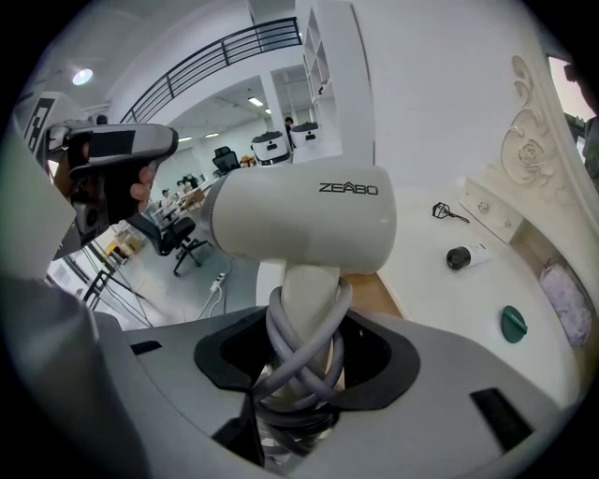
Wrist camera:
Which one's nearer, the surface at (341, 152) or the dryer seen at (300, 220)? the dryer seen at (300, 220)
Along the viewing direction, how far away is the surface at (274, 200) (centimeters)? 7.4 cm
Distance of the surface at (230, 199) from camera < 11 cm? yes
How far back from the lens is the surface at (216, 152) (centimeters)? 225.9 cm
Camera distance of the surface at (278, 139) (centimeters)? 191.3 cm
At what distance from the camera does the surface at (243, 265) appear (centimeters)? 134.3 cm
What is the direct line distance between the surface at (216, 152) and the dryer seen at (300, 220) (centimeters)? 325.3 cm
